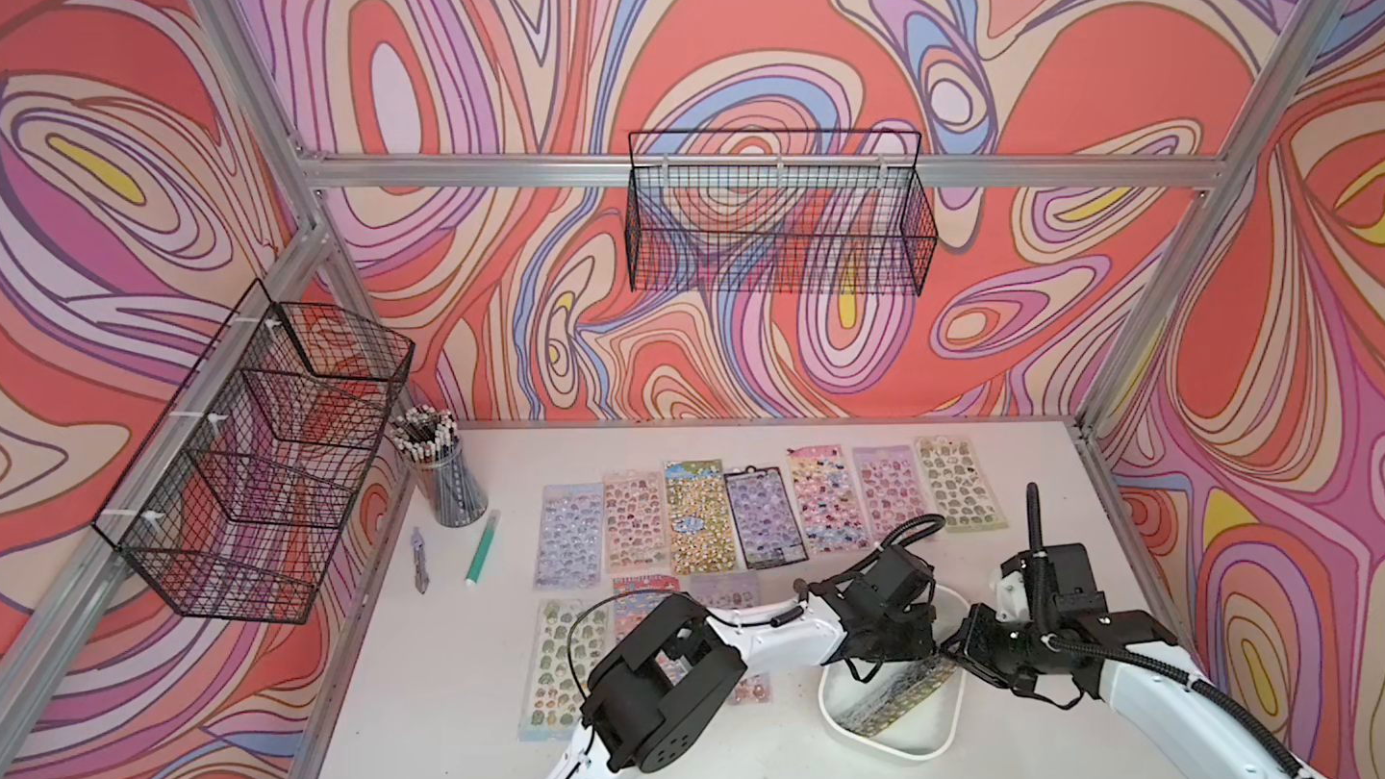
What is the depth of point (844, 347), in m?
1.163
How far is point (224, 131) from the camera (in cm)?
79.9
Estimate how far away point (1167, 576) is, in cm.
106.9
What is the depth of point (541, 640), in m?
0.969
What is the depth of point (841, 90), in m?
0.868
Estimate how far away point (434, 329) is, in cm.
111.4
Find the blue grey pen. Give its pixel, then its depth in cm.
(417, 542), 105.4 cm
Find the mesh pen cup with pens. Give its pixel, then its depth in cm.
(426, 439), 96.5 cm
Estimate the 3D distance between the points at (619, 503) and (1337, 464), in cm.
90.1
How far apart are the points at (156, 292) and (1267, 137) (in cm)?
126.3
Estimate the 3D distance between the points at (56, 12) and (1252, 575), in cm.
135.9
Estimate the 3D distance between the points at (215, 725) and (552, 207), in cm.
75.4
